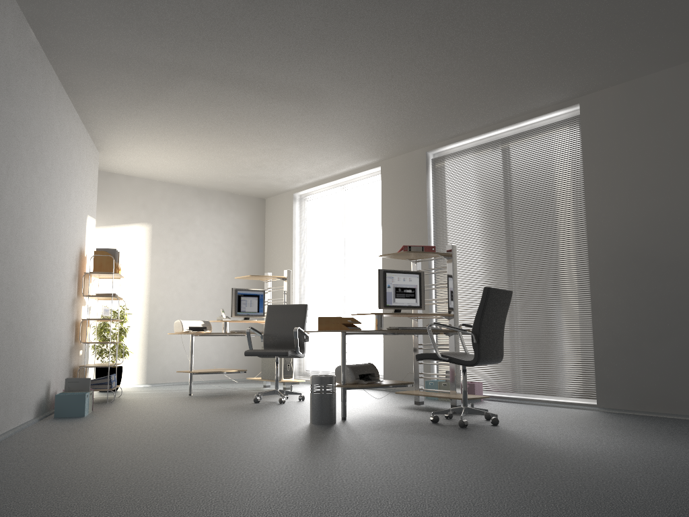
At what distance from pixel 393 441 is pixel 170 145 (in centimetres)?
486

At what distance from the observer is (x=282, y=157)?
7.77 metres

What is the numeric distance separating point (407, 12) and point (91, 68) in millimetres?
2783

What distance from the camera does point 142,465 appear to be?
10.5 feet

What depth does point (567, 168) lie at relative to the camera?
19.5ft

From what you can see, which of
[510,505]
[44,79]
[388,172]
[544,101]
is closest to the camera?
[510,505]

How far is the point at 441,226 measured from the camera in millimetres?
7142

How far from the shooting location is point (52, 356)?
5.43 metres

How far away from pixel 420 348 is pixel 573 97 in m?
2.90

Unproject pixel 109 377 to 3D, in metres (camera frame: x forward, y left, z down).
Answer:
(6.55, 2.58, 1.31)

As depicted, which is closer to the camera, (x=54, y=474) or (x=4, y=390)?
(x=54, y=474)

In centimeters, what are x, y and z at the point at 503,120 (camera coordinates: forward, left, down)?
(646, -172, -149)

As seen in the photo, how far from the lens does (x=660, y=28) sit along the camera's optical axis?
4540mm

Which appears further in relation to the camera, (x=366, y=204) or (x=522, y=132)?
(x=366, y=204)

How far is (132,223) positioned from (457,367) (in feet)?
17.2

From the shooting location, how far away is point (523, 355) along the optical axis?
20.2 ft

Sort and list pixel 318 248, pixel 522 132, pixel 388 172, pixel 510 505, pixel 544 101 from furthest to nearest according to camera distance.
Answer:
pixel 318 248, pixel 388 172, pixel 522 132, pixel 544 101, pixel 510 505

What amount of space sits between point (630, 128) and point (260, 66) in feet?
11.1

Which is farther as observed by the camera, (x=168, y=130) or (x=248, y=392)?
(x=248, y=392)

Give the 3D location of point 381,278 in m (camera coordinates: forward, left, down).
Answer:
(5.61, -0.35, 0.19)

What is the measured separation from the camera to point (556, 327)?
5.90 m

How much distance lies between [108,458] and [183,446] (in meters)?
0.49

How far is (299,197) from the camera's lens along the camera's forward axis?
953 centimetres
